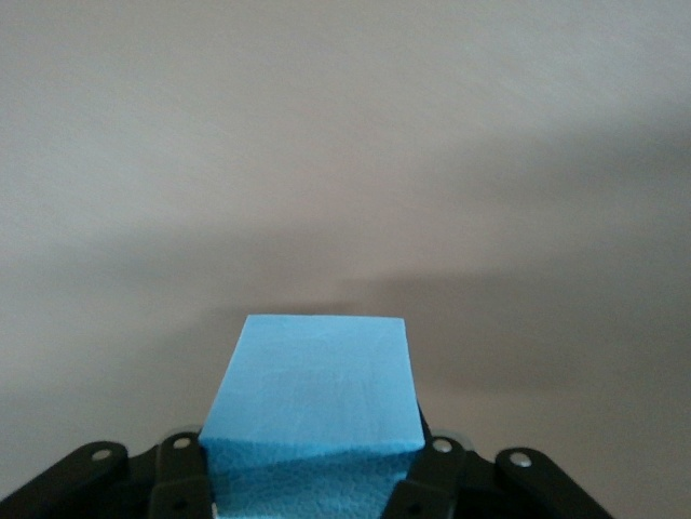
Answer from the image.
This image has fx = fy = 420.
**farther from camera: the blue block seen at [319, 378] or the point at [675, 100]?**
the point at [675, 100]

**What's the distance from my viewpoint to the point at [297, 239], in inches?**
roughly 8.4 in

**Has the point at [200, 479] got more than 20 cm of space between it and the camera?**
no

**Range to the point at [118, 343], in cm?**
roughly 23.2 cm

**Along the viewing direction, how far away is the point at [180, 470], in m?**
roughly 0.103 m

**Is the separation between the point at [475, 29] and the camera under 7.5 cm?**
no

